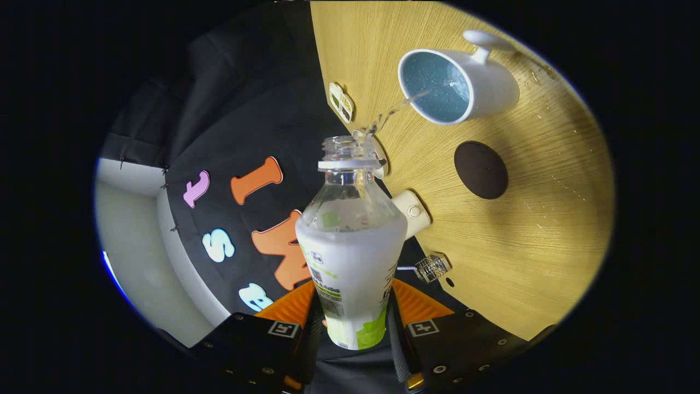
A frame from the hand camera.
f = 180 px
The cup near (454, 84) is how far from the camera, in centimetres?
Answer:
Around 12.1 centimetres.
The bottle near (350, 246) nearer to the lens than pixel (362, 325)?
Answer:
Yes.
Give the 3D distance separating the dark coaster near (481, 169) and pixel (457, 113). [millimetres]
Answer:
Around 123 millimetres.
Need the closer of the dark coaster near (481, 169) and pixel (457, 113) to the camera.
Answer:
Pixel (457, 113).
